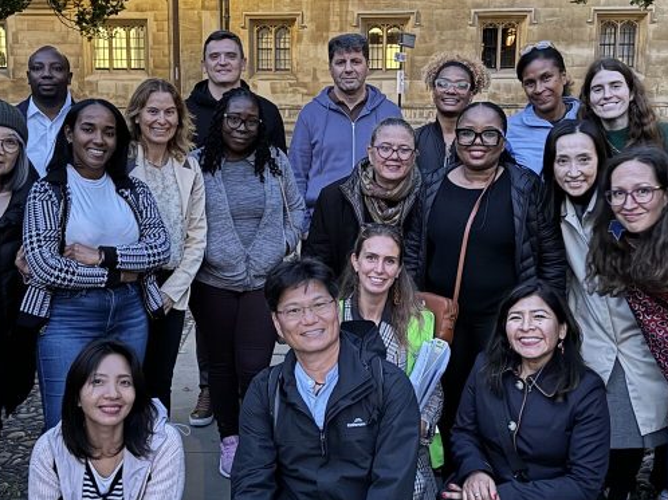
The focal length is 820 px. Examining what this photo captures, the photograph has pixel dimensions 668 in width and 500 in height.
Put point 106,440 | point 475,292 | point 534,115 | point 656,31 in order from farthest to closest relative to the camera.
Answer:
point 656,31
point 534,115
point 475,292
point 106,440

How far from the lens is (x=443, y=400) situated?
3.88 metres

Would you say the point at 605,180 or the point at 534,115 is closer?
the point at 605,180

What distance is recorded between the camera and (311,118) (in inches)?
208

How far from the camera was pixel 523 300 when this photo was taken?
318 centimetres

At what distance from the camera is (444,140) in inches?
189

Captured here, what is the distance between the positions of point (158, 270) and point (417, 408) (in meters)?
1.63

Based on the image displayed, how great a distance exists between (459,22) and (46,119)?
21.7 m

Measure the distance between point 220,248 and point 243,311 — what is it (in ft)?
1.16

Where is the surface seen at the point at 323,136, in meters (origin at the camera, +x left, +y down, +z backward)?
(0.07, -0.73, -5.24)

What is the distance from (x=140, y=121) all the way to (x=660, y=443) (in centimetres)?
279

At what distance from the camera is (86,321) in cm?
358

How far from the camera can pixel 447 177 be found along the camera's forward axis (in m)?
3.91

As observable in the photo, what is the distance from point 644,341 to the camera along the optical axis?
3444 millimetres

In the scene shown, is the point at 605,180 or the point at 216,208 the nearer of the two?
the point at 605,180

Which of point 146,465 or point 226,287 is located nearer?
point 146,465

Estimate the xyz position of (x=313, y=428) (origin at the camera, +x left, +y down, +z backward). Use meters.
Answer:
(0.08, 0.62, -2.85)

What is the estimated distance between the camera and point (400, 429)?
9.30 ft

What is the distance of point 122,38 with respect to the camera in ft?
81.1

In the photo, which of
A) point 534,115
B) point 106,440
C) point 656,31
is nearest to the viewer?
point 106,440

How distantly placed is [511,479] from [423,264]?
1.11 m

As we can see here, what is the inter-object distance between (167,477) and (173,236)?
4.86 ft

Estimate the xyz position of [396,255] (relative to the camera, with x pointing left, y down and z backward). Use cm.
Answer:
(-25, 2, -335)
